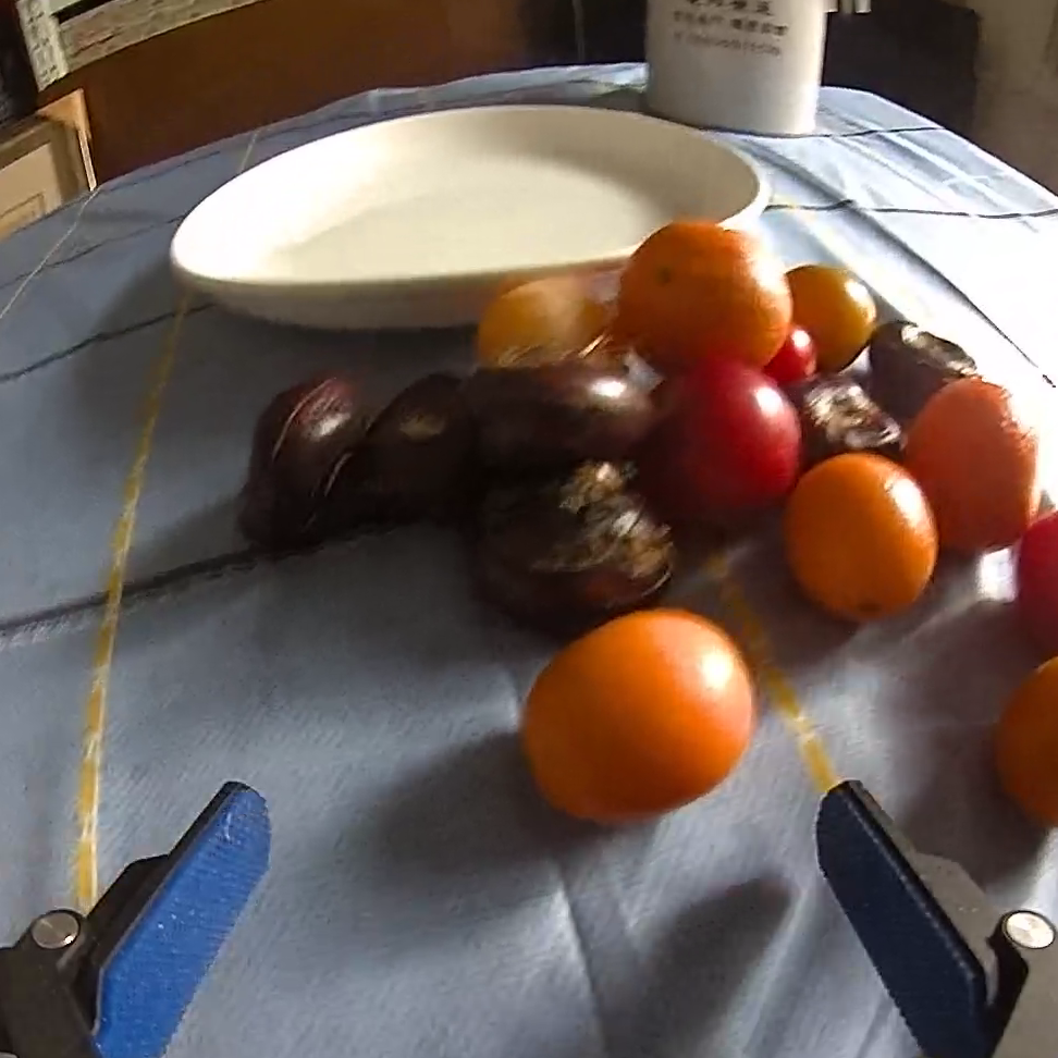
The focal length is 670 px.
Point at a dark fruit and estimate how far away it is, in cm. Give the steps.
Position in the image: (571, 552)
Edge pixels: (476, 577), (662, 525)
Size in the image = √((662 − 476)² + (577 − 525)²) = 193 px
True size ≈ 4.3 cm
Depth = focal length × true size ÷ size in the image = 670 × 4.3 ÷ 193 = 14.9 cm
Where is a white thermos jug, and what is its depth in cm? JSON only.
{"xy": [728, 81], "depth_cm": 36.5}
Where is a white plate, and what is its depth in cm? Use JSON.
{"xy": [402, 223], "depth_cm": 27.8}
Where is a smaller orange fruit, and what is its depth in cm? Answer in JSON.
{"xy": [862, 538], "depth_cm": 13.2}
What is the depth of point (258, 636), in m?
0.154
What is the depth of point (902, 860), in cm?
8.3
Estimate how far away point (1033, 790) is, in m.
0.105
